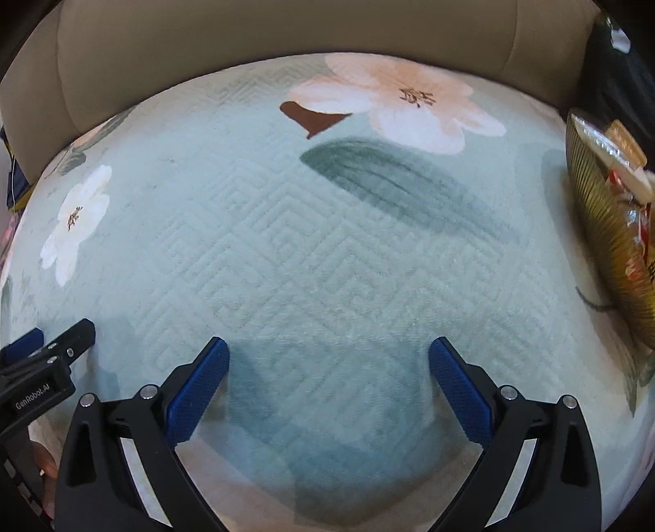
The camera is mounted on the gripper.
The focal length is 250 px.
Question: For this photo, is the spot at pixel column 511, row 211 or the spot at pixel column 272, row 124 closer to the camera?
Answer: The spot at pixel column 511, row 211 is closer to the camera.

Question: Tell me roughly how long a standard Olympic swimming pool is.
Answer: A standard Olympic swimming pool is 50 metres long.

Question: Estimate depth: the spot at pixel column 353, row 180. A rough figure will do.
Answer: About 0.15 m.

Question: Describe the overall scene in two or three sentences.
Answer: A pale blue-green quilted cloth with large flowers and leaves covers a seat-like surface with a beige padded edge behind it. A gold-coloured container holding wrapped items sits at the right. Black gripper fingers with blue pads reach in from the bottom of the view.

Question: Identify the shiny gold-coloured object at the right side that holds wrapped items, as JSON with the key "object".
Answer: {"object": "bowl"}

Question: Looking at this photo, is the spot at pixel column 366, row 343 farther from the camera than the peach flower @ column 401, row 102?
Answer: No.

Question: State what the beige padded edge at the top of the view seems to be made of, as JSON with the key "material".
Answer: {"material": "leather or faux leather"}

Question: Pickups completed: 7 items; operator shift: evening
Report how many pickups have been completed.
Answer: 7 items

